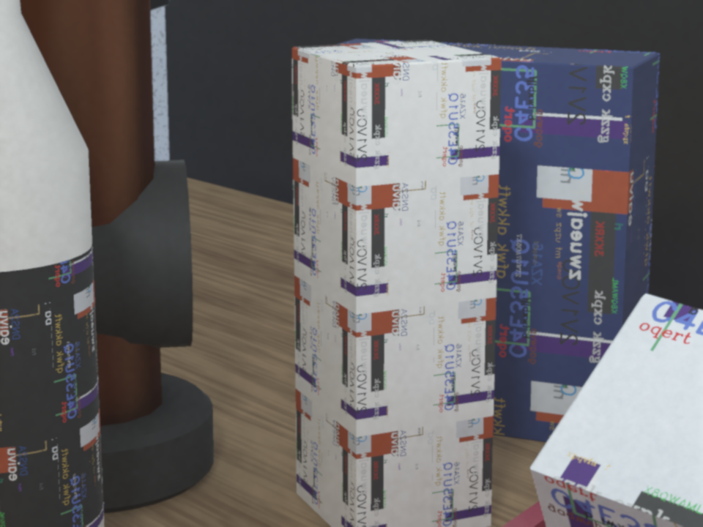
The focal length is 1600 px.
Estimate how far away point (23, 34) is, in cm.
57.5
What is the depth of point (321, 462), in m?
0.718
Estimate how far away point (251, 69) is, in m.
1.543
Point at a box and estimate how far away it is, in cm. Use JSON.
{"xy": [395, 281], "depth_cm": 66.7}
